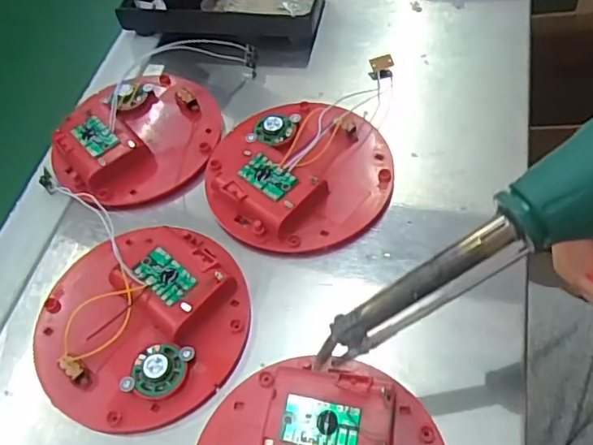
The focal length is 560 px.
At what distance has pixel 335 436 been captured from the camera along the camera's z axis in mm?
259

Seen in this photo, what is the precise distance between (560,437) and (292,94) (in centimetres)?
39.1

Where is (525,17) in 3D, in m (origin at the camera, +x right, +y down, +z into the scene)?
(0.180, -0.161, 0.441)

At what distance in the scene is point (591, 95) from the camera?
1031 millimetres

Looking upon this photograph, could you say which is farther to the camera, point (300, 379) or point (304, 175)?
point (304, 175)

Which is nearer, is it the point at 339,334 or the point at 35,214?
the point at 339,334

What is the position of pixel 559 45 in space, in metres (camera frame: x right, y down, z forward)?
(0.471, -0.317, 1.008)

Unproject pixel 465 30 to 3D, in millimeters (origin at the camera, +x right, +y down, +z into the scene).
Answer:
(133, -152, 444)

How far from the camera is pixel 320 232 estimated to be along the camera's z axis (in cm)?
34.4

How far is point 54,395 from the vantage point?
0.997 ft

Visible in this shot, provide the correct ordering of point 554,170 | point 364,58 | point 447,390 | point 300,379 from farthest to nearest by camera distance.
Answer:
point 364,58
point 447,390
point 300,379
point 554,170

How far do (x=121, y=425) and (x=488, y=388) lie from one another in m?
0.236

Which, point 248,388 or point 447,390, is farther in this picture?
point 447,390

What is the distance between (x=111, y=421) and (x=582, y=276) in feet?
0.795

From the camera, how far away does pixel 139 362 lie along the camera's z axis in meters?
0.302

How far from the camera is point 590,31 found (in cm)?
99.7

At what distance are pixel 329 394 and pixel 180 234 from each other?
0.135m

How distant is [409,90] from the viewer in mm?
420

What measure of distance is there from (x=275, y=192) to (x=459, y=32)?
0.718 feet

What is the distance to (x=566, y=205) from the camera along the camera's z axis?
0.210m

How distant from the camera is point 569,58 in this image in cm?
101.8

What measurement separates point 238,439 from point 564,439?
0.247m

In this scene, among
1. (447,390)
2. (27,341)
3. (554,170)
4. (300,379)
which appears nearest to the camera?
(554,170)
